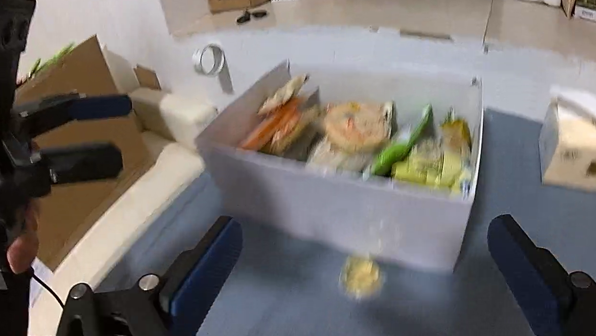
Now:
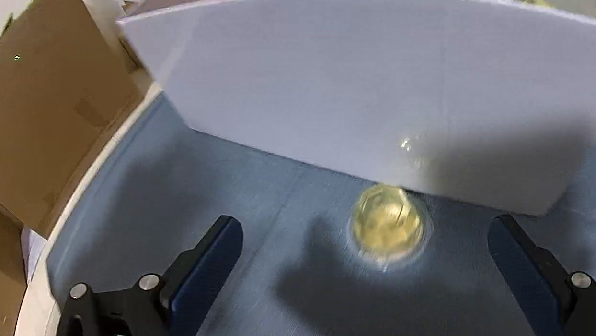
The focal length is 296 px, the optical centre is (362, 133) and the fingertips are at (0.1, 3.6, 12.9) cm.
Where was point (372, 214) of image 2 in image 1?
[353, 271]
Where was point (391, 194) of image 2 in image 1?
[363, 259]
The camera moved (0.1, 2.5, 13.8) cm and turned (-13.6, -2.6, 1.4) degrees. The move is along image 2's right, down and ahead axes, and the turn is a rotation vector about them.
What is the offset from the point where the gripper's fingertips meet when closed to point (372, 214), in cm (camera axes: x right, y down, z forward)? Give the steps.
Match in image 1: (353, 271)
Lens distortion: too large to triangulate
Depth by eye ≈ 12.9 cm
Right of the camera = (x - centre x) * depth / focal length = (372 - 362) * 12.9 / 296 = 0.4 cm
Down from the camera = (y - centre y) * depth / focal length = (214 - 133) * 12.9 / 296 = 3.5 cm
From the fingertips = (right, down, depth) - fingertips = (0.4, 3.5, 12.9) - (0.1, 3.6, 12.9) = (0.3, -0.1, 0.0) cm
Would the fingertips close on that exact spot? yes
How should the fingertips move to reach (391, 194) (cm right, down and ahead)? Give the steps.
Match in image 1: (363, 259)
Lens distortion: too large to triangulate
Depth by eye ≈ 13.6 cm
Right of the camera = (x - centre x) * depth / focal length = (391 - 362) * 13.6 / 296 = 1.3 cm
Down from the camera = (y - centre y) * depth / focal length = (194 - 133) * 13.6 / 296 = 2.8 cm
From the fingertips = (right, down, depth) - fingertips = (1.3, 2.8, 13.6) - (0.1, 3.6, 12.9) = (1.2, -0.8, 0.7) cm
Would the fingertips close on that exact spot? maybe
